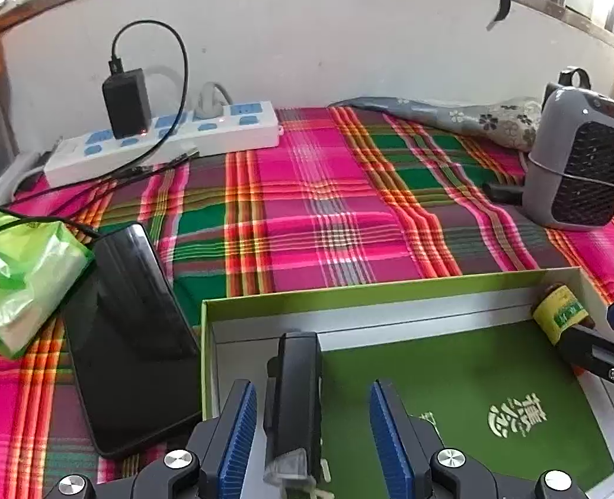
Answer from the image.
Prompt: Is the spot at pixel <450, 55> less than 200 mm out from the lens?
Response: no

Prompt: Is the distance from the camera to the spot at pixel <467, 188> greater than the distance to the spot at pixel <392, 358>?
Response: yes

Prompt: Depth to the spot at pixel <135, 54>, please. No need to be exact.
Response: 379 mm

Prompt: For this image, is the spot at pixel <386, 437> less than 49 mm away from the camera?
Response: no

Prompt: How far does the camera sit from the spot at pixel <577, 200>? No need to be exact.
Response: 249 mm

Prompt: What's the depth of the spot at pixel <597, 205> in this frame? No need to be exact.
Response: 252 mm

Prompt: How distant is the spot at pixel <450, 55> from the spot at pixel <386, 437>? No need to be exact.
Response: 500 mm

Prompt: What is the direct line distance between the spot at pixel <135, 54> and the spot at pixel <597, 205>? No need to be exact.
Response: 530 mm

